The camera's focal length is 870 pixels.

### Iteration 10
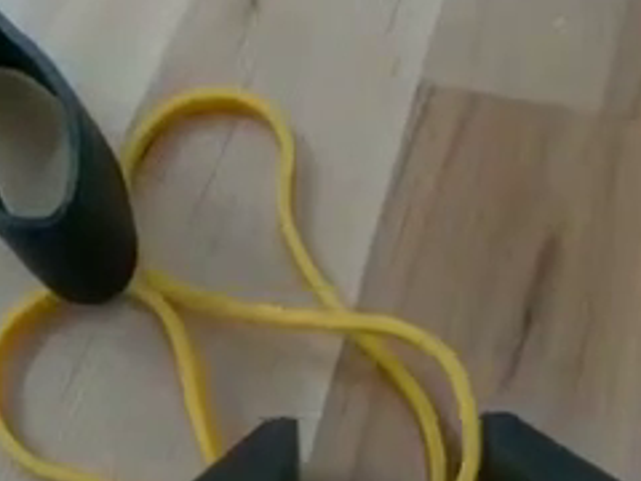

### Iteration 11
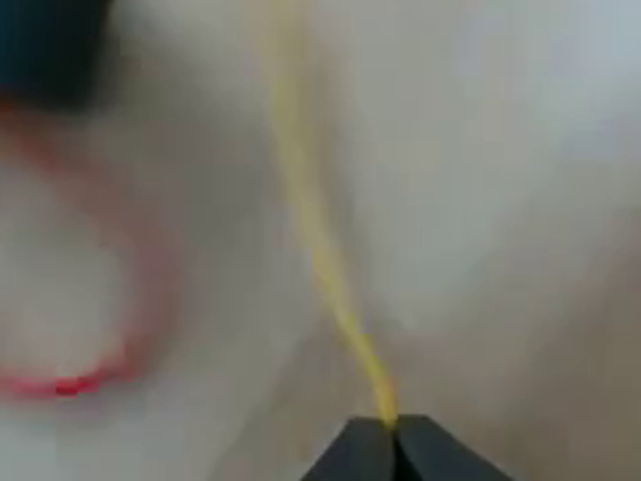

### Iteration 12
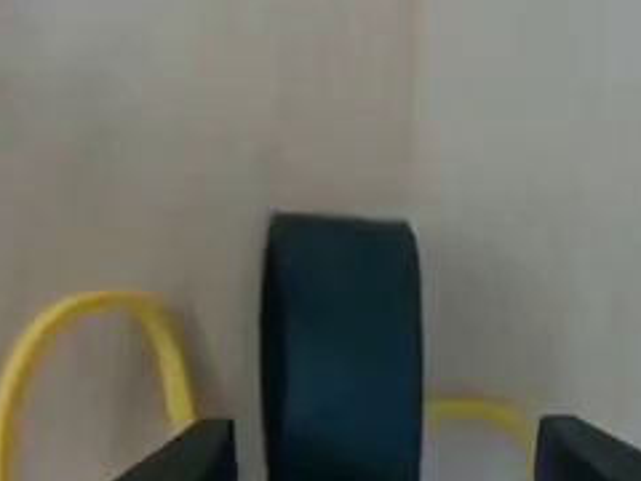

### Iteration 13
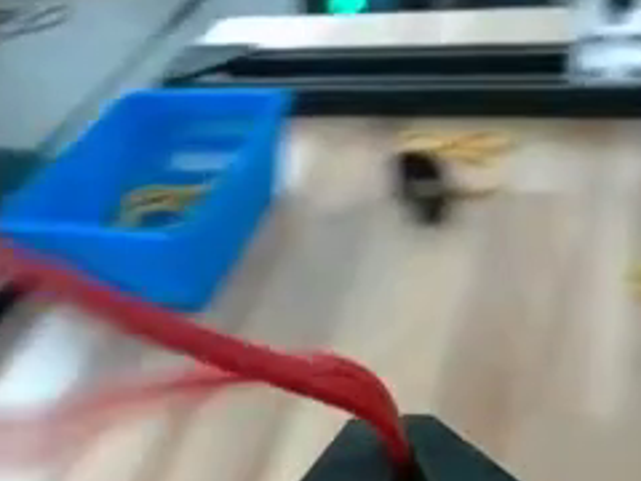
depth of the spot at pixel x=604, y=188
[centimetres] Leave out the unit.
48.6
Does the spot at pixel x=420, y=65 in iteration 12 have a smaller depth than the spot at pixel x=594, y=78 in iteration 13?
yes
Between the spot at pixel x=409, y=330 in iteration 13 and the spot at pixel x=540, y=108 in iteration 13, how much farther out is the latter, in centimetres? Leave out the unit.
14.8
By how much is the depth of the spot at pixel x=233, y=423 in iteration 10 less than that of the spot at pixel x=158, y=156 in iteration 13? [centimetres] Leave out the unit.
45.0
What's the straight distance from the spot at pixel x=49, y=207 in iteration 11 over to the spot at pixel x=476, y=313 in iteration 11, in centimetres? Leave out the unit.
5.8
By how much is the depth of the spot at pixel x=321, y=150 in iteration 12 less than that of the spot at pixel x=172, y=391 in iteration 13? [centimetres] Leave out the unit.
27.2
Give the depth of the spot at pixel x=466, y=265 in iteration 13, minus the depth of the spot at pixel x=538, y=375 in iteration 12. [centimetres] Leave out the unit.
30.4
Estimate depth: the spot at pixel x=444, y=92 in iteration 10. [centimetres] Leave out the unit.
14.4
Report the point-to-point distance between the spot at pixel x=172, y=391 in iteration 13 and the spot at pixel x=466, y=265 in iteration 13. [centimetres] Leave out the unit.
16.2
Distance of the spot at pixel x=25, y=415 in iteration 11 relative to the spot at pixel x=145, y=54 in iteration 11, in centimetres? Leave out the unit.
5.1
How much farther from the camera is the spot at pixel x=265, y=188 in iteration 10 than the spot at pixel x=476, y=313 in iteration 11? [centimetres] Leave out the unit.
2.1
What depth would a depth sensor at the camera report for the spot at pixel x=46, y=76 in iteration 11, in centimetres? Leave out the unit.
10.3
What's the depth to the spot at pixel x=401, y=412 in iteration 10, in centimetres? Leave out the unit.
11.4
